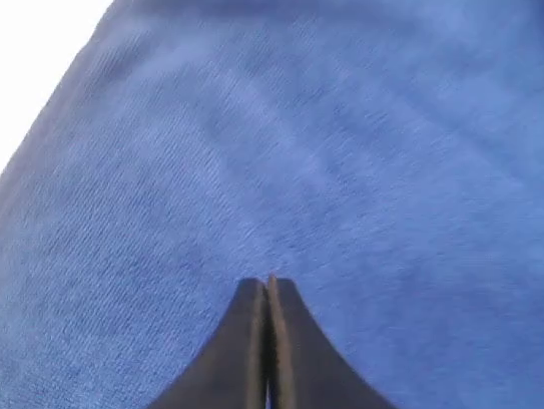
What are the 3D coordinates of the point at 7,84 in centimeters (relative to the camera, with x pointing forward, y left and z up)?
(19.4, 10.5, 4.8)

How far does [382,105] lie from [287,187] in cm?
5.0

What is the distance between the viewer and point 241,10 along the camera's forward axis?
0.195 meters

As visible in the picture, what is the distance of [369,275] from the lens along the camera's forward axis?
174mm

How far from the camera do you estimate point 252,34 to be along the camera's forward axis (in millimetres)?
195

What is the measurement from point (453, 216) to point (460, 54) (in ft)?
0.212

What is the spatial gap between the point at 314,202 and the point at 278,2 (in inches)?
3.26

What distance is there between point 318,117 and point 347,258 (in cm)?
5.5

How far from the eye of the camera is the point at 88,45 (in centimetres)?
19.4

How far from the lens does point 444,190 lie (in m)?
0.182

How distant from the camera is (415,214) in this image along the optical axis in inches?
7.08

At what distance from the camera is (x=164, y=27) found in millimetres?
194

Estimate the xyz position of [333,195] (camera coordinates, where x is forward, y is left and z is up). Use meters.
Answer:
(0.181, -0.022, 0.003)

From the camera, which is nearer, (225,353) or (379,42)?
(225,353)

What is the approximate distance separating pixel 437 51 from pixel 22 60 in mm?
165

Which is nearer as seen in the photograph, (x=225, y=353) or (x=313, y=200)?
(x=225, y=353)

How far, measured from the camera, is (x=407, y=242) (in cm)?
17.7

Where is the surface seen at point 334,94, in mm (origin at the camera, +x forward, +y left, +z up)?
(192, -24, 43)

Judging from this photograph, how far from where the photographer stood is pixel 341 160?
0.606 ft

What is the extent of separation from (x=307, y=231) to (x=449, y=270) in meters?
0.050

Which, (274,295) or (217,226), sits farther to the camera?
(217,226)
